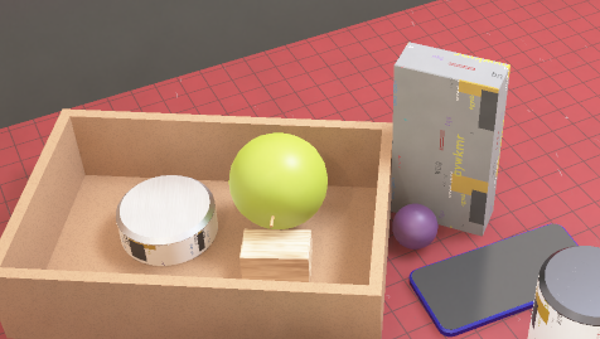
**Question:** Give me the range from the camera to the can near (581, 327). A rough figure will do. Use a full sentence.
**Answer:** In camera coordinates, the can near (581, 327) has a depth of 653 mm.

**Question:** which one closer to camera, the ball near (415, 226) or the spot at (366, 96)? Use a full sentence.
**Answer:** The nearer to the camera, of the ball near (415, 226) and the spot at (366, 96), is the ball near (415, 226).

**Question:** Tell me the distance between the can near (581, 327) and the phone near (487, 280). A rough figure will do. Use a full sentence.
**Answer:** The 3D distance between the can near (581, 327) and the phone near (487, 280) comes to 161 mm.

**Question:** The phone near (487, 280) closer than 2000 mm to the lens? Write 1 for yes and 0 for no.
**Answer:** 1

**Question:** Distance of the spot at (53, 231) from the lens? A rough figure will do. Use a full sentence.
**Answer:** From the viewpoint of this photo, the spot at (53, 231) is 866 mm away.

